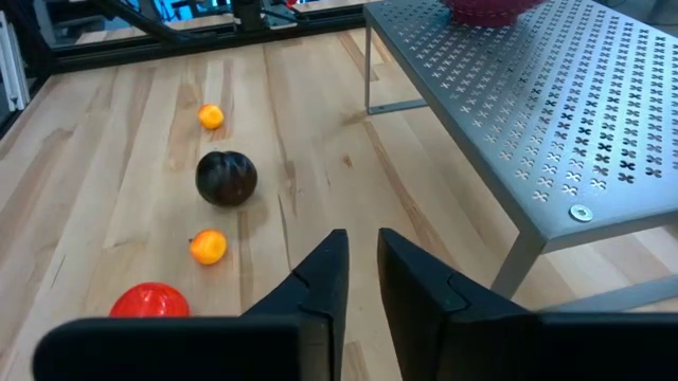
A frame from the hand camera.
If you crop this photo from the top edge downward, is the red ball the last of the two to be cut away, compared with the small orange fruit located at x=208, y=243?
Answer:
Yes
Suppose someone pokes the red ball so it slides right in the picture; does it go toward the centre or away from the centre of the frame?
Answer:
Toward the centre
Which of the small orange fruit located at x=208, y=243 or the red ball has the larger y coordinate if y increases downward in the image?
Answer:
The red ball
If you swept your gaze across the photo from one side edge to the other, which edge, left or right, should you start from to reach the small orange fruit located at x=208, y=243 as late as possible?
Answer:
Right
